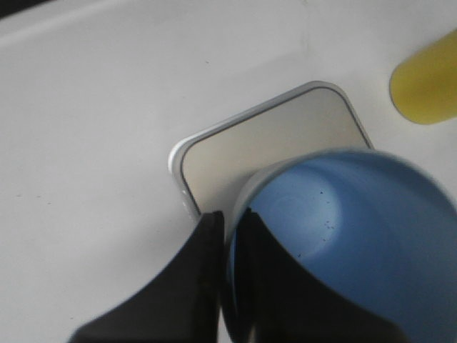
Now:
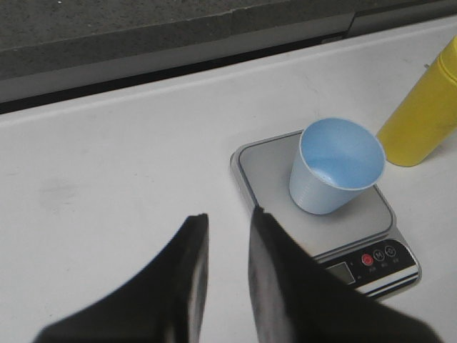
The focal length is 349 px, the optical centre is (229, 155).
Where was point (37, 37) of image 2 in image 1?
out of view
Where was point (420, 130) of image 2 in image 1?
out of view
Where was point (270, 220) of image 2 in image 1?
on the gripper
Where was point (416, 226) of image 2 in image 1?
hidden
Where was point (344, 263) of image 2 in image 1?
hidden
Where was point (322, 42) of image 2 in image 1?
out of view
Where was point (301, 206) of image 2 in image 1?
hidden
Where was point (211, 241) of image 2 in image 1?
hidden
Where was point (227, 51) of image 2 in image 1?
out of view
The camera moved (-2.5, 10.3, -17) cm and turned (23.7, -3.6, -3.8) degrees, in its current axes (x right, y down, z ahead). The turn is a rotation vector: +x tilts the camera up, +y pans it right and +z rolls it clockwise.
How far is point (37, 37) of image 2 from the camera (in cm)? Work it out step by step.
In image 1: out of view, so can't triangulate
Depth by eye ≈ 37.2 cm
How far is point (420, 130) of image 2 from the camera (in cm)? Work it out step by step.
In image 1: out of view, so can't triangulate
Depth by eye ≈ 38.5 cm
